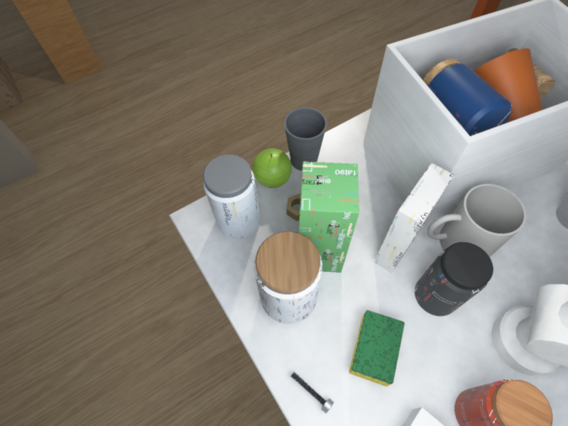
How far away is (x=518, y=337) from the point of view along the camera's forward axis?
543mm

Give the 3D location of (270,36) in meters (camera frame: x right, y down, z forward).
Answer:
(-0.069, -0.922, 2.054)

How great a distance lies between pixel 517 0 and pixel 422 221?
92.13 inches

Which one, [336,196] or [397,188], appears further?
[397,188]

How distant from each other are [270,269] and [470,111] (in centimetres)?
34.4

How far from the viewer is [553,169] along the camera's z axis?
71.3 centimetres

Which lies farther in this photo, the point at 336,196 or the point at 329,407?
the point at 329,407

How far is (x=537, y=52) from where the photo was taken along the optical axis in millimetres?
677

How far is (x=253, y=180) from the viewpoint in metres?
0.58

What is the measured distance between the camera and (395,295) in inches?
24.26

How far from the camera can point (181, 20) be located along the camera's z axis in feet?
7.00

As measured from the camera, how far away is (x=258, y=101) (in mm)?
1826

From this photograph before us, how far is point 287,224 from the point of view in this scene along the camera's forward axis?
26.82 inches

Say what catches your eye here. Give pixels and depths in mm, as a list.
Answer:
- jar [454,278]: 490 mm
- bolt [313,392]: 539 mm
- box [329,209]: 467 mm
- cup [304,128]: 713 mm

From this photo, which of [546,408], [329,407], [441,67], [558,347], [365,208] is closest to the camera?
[546,408]

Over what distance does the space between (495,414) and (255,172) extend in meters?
0.47

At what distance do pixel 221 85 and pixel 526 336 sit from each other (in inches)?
66.30

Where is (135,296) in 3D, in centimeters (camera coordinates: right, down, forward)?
(-52.1, 29.2, 137.8)
